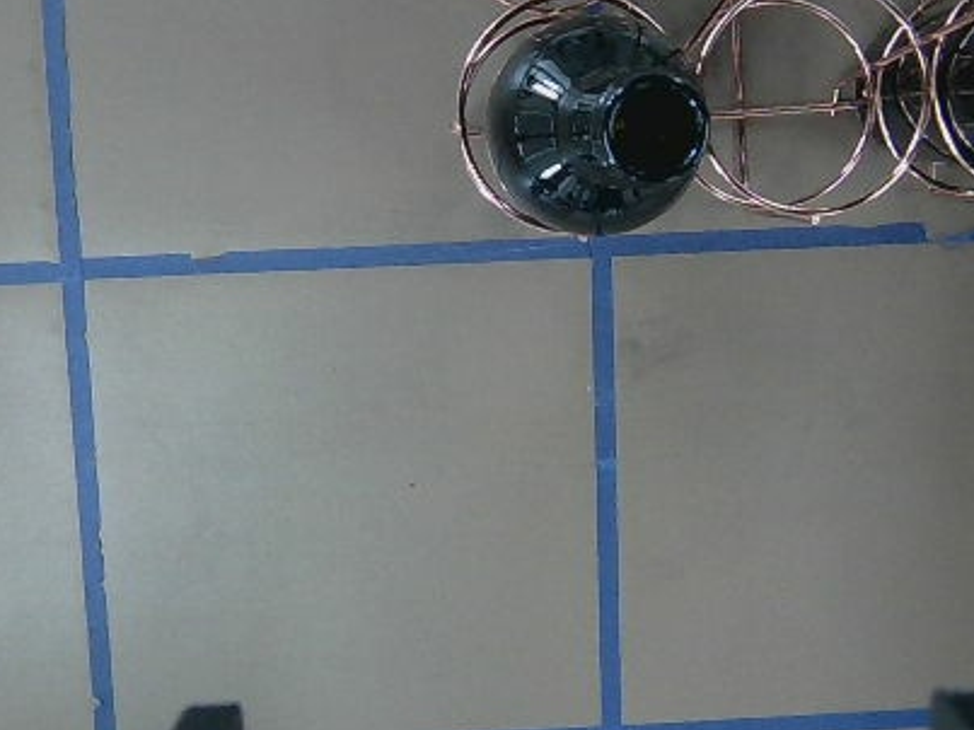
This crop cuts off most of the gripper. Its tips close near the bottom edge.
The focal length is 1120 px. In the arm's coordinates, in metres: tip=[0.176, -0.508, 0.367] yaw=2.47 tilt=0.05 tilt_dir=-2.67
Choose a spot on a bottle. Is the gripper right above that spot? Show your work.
Bottle: pixel (595, 109)
Where the gripper would land: (509, 394)
Error right in the picture: about 0.015 m
Error up in the picture: about 0.101 m
Picture right, in the arm's axes = (cos(yaw), sin(yaw)) = (cos(2.47), sin(2.47)) = (-0.783, 0.622)
Picture up, in the arm's axes = (-sin(yaw), cos(yaw)) = (-0.622, -0.783)
Move = error right * picture right + error up * picture up = 0.015 * (-0.783, 0.622) + 0.101 * (-0.622, -0.783) = (-0.075, -0.070) m
Target = tip + move = (0.176, -0.508) + (-0.075, -0.070) = (0.101, -0.578) m
Length of the move = sqrt((-0.075)^2 + (-0.070)^2) = 0.103 m
Lined up (within 0.02 m)? 0.103 >= 0.02, so no
